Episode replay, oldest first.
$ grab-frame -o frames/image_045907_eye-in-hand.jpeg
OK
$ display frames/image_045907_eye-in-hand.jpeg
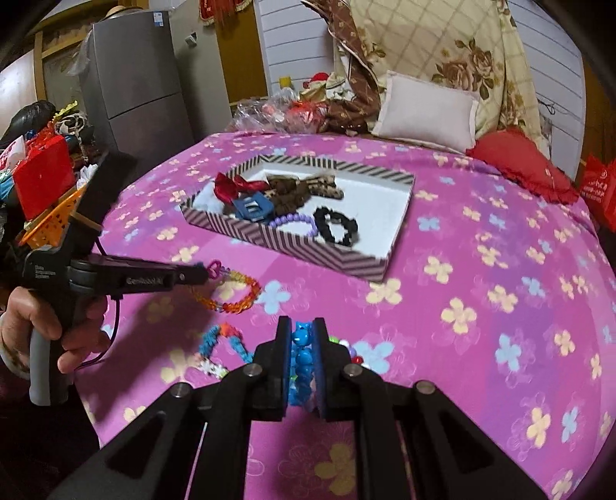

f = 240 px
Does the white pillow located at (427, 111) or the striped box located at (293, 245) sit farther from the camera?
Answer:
The white pillow
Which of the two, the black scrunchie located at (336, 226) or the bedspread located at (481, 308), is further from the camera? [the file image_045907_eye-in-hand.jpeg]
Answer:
The black scrunchie
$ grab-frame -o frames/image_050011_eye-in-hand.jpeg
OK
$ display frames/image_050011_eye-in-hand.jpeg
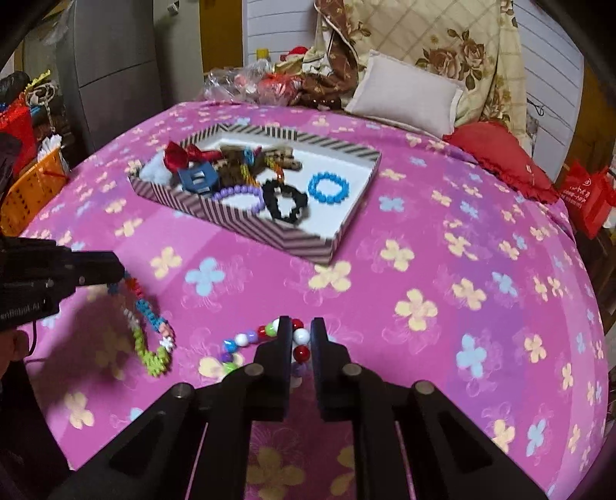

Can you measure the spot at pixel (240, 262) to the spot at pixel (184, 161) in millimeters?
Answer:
214 millimetres
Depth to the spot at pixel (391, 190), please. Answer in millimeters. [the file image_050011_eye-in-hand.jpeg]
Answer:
311 millimetres
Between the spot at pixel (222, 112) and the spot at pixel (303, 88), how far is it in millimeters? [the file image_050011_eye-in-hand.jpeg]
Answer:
351 millimetres
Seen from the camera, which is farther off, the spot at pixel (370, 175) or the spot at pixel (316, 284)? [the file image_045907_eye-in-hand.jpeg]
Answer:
The spot at pixel (370, 175)
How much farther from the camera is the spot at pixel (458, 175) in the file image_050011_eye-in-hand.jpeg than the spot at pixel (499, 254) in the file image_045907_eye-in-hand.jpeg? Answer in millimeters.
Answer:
144 millimetres
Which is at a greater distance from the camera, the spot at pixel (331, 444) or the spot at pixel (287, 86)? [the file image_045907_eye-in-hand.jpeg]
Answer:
The spot at pixel (287, 86)
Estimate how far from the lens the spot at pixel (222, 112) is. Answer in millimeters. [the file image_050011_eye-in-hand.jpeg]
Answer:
636 millimetres
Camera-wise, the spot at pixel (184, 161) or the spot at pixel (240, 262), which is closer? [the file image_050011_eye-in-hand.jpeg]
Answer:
The spot at pixel (240, 262)
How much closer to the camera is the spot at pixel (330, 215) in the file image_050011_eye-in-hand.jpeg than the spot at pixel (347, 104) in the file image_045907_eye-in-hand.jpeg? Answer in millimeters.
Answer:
516 millimetres
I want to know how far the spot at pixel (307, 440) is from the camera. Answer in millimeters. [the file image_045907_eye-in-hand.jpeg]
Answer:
135 millimetres
